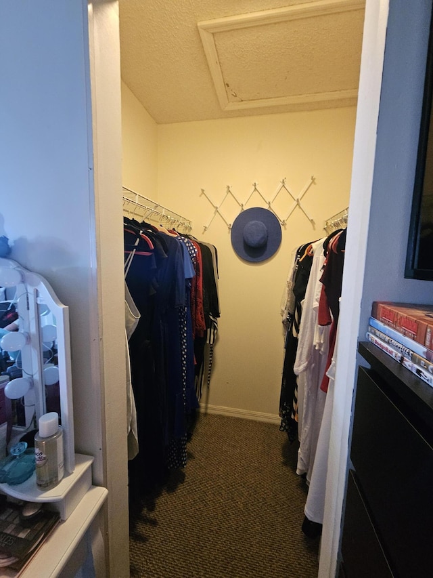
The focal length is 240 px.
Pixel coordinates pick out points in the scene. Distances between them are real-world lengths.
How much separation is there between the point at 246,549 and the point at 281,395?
788mm

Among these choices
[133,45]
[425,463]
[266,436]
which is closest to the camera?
[425,463]

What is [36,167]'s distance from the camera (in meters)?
0.68

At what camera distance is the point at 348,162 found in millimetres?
1744

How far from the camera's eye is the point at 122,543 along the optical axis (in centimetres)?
88

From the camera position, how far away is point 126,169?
155cm

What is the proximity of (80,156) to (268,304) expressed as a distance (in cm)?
165

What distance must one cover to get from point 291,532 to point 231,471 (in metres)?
0.45

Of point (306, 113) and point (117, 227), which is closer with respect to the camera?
point (117, 227)

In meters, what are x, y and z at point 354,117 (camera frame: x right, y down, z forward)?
(0.98, -1.22, 1.70)

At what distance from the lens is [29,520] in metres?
0.60

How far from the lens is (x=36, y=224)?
2.30 ft

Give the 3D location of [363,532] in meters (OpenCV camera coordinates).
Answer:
(0.32, 0.53, 0.52)

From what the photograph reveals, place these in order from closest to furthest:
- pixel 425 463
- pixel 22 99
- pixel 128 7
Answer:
pixel 425 463
pixel 22 99
pixel 128 7

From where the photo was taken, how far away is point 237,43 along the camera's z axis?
4.03ft

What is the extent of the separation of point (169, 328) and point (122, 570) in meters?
0.91

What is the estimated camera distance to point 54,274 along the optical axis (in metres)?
0.70

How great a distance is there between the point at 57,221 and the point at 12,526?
780 millimetres

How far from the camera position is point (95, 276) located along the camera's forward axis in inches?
26.8

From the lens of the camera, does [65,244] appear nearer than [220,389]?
Yes

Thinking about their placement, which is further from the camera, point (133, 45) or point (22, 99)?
point (133, 45)

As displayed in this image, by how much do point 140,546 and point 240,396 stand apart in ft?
3.79

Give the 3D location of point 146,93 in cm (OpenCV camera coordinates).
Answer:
(-48, -133, 163)
